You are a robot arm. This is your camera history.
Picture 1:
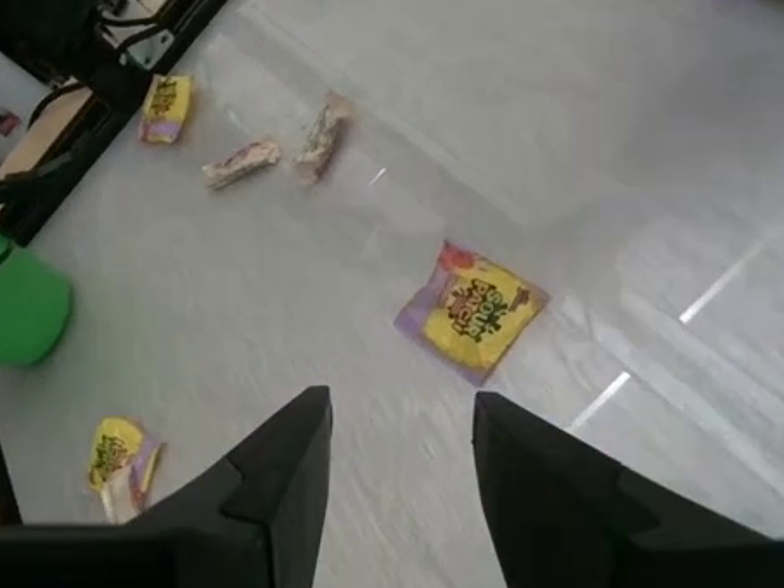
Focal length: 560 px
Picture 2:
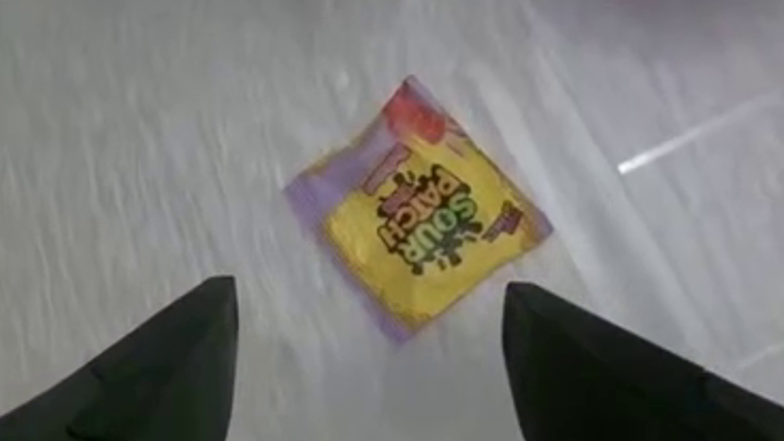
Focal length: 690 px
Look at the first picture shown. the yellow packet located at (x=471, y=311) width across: 3 inches.
